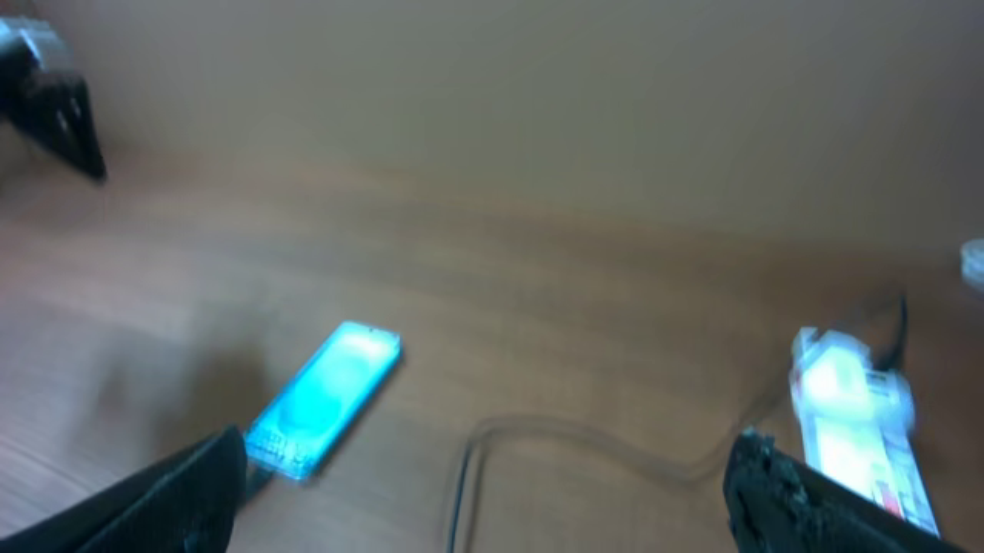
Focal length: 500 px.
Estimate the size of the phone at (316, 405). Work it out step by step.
Physical size ≈ 15.3 cm
Opposite edges: (268, 469), (375, 329)
Apparent size = √((375 − 268)² + (469 − 329)²) = 176 px
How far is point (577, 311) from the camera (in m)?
0.512
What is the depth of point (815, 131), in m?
0.531
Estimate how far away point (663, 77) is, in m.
0.551
